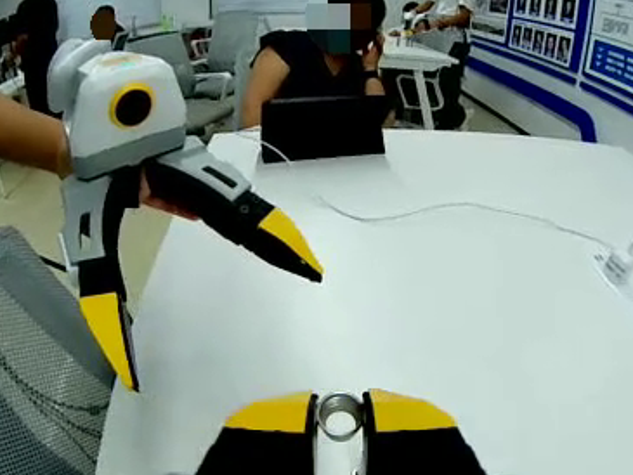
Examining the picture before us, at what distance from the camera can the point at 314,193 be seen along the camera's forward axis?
54.6 centimetres

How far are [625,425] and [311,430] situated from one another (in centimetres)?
33.4

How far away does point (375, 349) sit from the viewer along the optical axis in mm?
316

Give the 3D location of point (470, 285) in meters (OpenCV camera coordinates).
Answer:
(0.171, 0.055, 0.380)

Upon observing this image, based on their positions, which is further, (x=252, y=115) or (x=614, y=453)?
(x=252, y=115)

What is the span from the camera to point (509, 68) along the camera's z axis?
3045 millimetres

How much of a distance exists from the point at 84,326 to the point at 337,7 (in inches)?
39.79

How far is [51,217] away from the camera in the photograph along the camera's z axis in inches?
74.18

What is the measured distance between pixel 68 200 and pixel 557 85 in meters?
3.310

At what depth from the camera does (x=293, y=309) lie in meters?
0.357

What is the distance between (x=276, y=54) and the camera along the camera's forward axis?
1.005 m

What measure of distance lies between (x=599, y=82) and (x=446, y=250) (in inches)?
102.66

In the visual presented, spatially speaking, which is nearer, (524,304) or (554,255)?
(524,304)

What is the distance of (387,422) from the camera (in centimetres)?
8.6

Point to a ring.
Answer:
(337, 413)

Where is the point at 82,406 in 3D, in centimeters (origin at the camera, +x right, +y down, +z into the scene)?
(-21.9, 15.7, 26.0)

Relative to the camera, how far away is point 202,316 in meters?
0.346

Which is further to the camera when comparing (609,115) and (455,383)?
(609,115)
